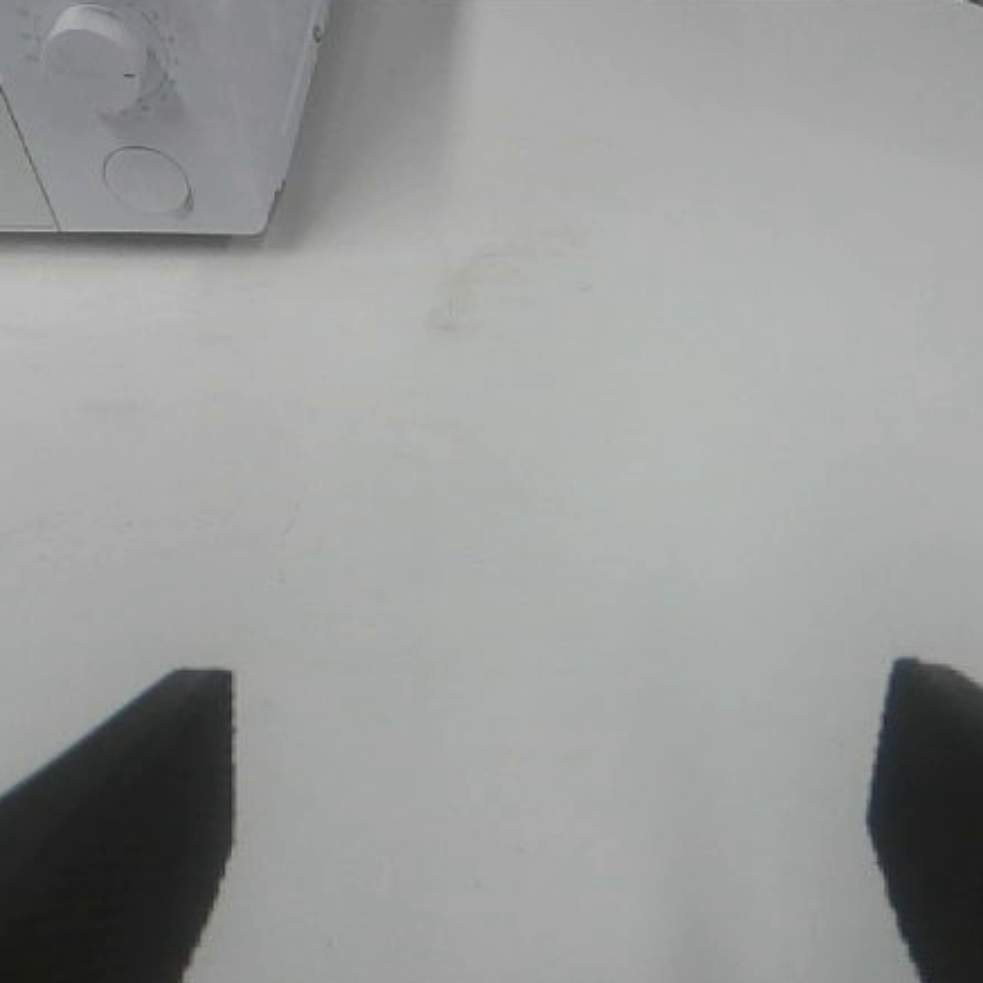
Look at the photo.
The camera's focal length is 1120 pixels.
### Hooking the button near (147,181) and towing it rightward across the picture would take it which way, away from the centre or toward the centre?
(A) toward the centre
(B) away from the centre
(A) toward the centre

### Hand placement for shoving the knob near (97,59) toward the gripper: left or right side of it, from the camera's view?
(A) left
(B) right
(A) left

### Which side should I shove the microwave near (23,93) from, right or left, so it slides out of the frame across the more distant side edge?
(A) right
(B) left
(B) left

